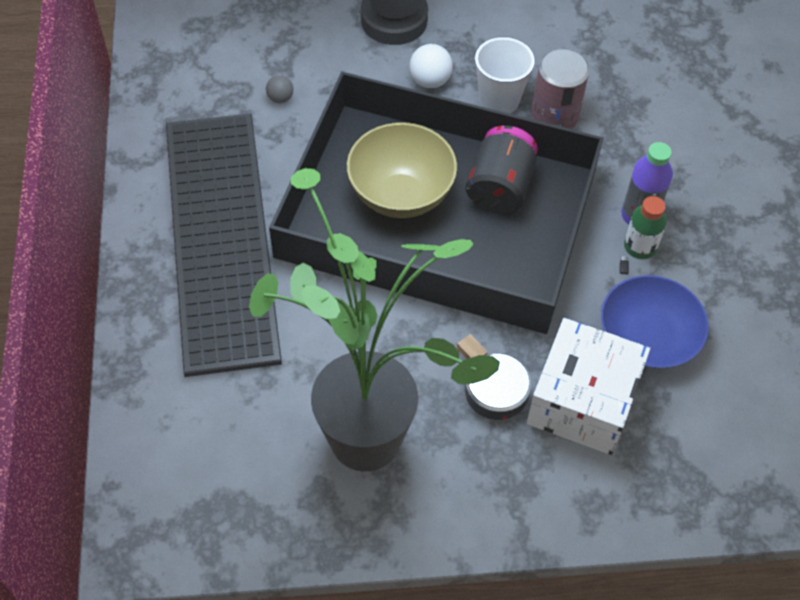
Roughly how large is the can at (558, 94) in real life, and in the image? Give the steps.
True span ≈ 11.0 cm
Edges: (552, 123), (568, 50)
Span in the image = sqrt((568 - 552)^2 + (123 - 50)^2) = 75 px
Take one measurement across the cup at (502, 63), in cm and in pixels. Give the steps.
True span ≈ 10.6 cm
Edges: (492, 108), (509, 39)
Span in the image = sqrt((509 - 492)^2 + (108 - 39)^2) = 71 px
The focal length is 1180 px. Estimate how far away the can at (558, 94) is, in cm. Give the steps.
Distance from the camera = focal length * true span / span in the image = 1180 * 11.0 / 75 = 173.1 cm
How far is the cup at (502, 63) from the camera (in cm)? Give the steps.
Distance from the camera = focal length * true span / span in the image = 1180 * 10.6 / 71 = 176.2 cm
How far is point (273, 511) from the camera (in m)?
1.466
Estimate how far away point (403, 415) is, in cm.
140.9
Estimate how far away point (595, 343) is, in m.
1.505
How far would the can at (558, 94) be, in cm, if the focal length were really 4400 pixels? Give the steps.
Distance from the camera = focal length * true span / span in the image = 4400 * 11.0 / 75 = 645.3 cm
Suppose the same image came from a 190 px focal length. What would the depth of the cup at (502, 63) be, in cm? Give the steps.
Distance from the camera = focal length * true span / span in the image = 190 * 10.6 / 71 = 28.4 cm
